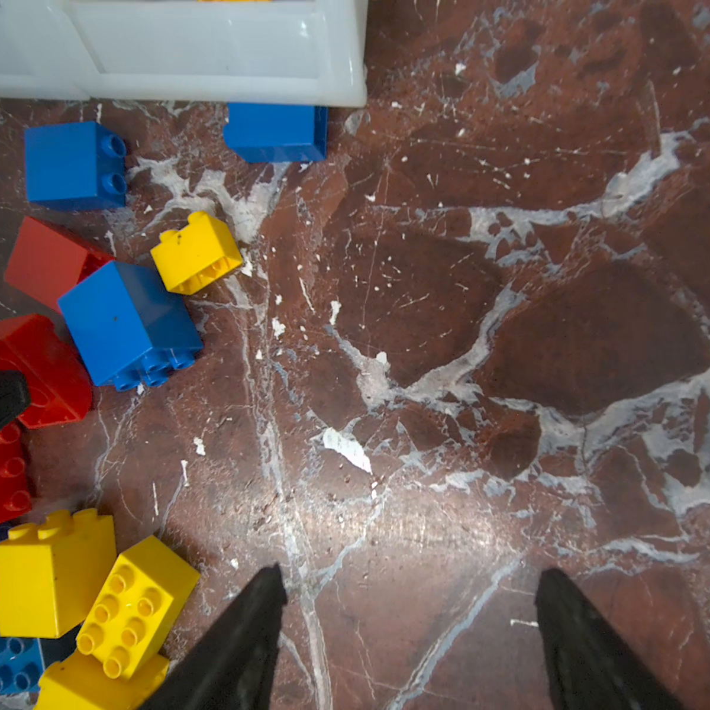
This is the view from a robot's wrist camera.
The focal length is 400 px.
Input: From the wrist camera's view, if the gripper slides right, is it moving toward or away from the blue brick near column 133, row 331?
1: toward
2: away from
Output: 2
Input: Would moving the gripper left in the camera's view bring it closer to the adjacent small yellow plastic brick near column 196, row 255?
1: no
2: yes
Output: 2
